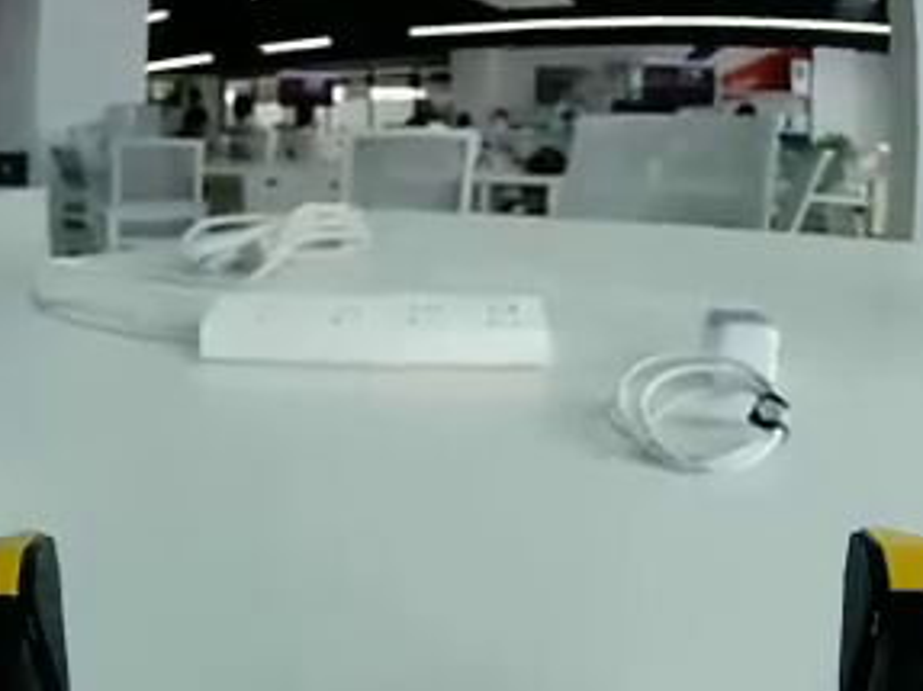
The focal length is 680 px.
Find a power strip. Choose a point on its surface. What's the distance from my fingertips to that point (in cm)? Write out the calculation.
Where the fingertips would meet: at (512, 528), depth ≈ 12.8 cm
Power strip: at (252, 326), depth ≈ 38.9 cm
Ahead = object depth - fingertip depth = 38.9 - 12.8 = 26.1 cm
Right of the fingertips ≈ -13.2 cm
Down from the fingertips ≈ -1.1 cm
Total distance = √(ahead² + right² + down²) = √(26.1² + (-13.2)² + (-1.1)²) = 29.3 cm
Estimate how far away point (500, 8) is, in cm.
474.4
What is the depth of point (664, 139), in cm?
140.6
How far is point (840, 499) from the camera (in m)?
0.217
